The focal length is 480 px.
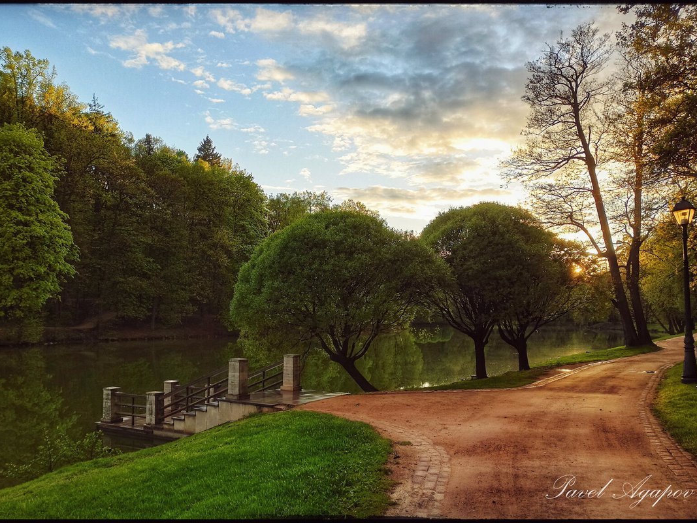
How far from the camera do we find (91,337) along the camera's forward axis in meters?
40.9

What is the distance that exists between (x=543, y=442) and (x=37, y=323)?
36908 millimetres

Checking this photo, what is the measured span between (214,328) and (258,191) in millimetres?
16787

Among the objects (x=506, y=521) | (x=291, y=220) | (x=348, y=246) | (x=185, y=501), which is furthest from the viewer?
(x=291, y=220)

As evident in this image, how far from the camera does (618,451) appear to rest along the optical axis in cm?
858

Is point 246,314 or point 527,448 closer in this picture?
point 527,448

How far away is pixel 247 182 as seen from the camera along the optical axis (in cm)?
5505

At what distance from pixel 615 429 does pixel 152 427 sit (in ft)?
49.3

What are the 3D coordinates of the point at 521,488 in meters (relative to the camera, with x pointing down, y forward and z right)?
(3.29, 6.96, 2.52)

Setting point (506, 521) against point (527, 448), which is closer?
point (506, 521)

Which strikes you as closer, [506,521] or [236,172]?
[506,521]

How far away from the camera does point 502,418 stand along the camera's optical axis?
11.6 meters

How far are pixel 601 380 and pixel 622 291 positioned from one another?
11.3 meters

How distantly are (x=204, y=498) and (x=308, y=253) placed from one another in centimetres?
1127

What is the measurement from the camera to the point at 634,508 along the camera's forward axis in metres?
6.19

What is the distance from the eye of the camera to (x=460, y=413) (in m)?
12.5

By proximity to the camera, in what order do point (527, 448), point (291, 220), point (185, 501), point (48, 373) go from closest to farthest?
point (185, 501), point (527, 448), point (48, 373), point (291, 220)

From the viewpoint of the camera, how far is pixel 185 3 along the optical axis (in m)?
4.36

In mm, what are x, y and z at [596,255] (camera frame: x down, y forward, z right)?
(-278, 23932, 12395)

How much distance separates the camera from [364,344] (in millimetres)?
19985

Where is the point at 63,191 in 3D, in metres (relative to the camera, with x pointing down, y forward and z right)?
(-5.64, 38.70, -23.14)

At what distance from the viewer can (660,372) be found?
58.6ft

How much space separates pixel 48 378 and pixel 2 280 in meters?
8.87
